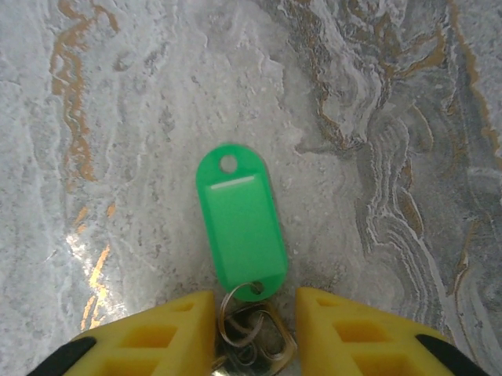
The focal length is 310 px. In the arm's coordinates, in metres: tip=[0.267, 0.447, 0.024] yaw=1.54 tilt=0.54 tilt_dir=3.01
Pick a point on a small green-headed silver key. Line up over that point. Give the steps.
Small green-headed silver key: pixel (239, 227)
Spot straight below the gripper: (255, 304)
Error right in the image ≈ -0.005 m
Error up in the image ≈ 0.023 m
Image right, in the arm's axes = (cos(yaw), sin(yaw)) = (cos(1.54), sin(1.54)) = (0.031, 1.000)
Image up, in the arm's axes = (-sin(yaw), cos(yaw)) = (-1.000, 0.031)
Move = error right × image right + error up × image up = -0.005 × (0.031, 1.000) + 0.023 × (-1.000, 0.031) = (-0.023, -0.004) m
New position = tip + move = (0.267, 0.447) + (-0.023, -0.004) = (0.244, 0.443) m
Distance to move = √((-0.023)² + (-0.004)²) = 0.023 m
Lined up already (within 0.02 m)? 0.023 ≥ 0.02, so no
